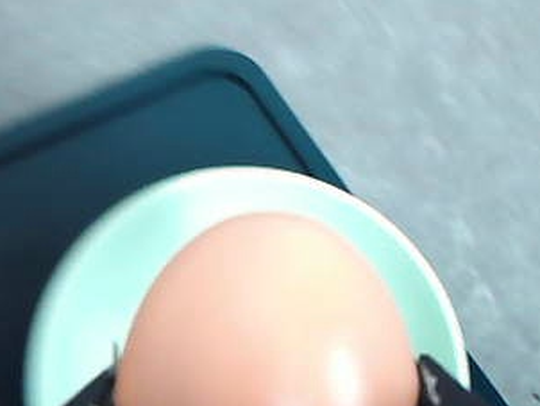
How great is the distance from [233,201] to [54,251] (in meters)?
0.081

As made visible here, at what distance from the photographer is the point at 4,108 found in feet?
1.141

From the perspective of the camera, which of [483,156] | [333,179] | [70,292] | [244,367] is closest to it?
[244,367]

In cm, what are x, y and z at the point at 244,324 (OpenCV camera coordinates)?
(-0.3, 1.5, 10.2)

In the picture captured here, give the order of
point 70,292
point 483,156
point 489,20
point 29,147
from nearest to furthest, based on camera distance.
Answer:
point 70,292, point 29,147, point 483,156, point 489,20

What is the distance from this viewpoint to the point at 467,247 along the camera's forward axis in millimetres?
363

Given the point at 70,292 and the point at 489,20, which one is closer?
the point at 70,292

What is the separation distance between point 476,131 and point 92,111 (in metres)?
0.181

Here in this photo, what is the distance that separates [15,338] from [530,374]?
0.208 metres

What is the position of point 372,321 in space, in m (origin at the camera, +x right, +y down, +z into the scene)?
(0.014, 0.016, 0.108)

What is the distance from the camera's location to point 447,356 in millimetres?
273

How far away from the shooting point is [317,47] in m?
0.395

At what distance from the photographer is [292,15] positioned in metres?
0.401

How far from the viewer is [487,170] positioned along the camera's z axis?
1.257 feet

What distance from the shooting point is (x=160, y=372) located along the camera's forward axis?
103 mm

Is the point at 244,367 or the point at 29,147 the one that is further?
the point at 29,147

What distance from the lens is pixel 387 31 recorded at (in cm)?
40.7

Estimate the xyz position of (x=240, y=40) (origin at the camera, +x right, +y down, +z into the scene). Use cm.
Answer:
(-1.4, -7.8, 38.7)

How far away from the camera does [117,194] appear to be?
33.8 cm

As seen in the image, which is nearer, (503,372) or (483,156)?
(503,372)

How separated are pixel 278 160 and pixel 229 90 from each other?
41mm

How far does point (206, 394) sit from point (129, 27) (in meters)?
0.304

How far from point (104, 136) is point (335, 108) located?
0.354 ft
